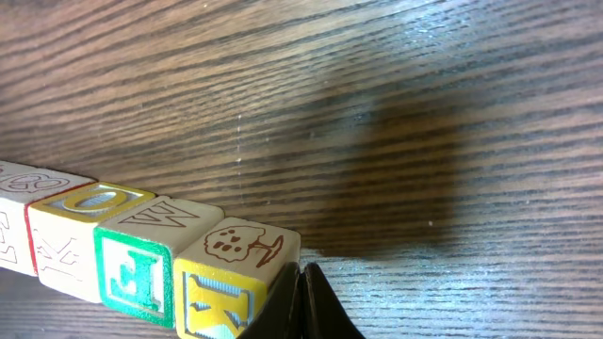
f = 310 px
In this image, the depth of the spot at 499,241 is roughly 4 in.
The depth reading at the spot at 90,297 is 4 in.
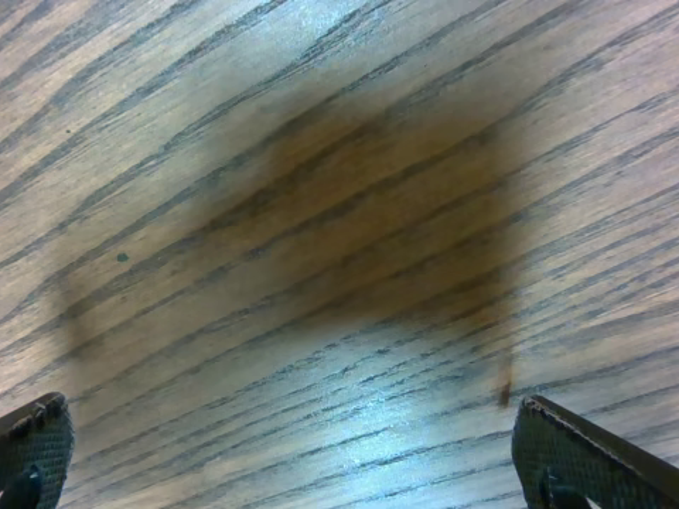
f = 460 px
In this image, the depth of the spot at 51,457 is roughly 3 in.
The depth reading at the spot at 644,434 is 4 in.
